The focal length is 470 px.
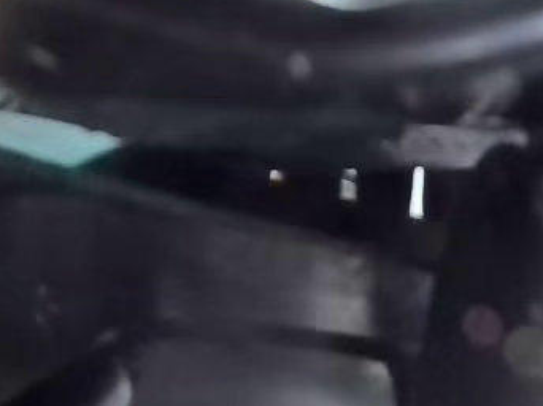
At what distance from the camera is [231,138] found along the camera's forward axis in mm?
55

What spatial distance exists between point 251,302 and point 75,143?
0.045 metres

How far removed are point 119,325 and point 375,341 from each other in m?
0.051

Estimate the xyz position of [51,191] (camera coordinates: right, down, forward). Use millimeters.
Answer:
(-38, -1, 91)

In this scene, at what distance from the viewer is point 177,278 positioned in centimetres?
9.0

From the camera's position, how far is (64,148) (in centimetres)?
9.7

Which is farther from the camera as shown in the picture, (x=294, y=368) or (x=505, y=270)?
(x=294, y=368)

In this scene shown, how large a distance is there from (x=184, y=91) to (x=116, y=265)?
0.052 m

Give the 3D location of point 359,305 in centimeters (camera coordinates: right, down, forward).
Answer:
(1.6, 1.9, 8.3)

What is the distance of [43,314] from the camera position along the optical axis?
0.329 ft

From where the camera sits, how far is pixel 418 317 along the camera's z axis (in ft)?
0.269

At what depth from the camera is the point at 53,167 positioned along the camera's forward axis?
0.090m

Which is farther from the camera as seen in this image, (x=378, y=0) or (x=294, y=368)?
(x=294, y=368)

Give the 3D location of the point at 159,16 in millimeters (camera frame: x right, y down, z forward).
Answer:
(-9, -15, 45)

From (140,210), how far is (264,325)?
0.100 feet

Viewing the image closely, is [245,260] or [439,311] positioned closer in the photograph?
[439,311]

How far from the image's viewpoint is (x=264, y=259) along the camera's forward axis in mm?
84

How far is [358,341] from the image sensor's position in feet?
0.283

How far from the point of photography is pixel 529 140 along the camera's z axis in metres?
0.047
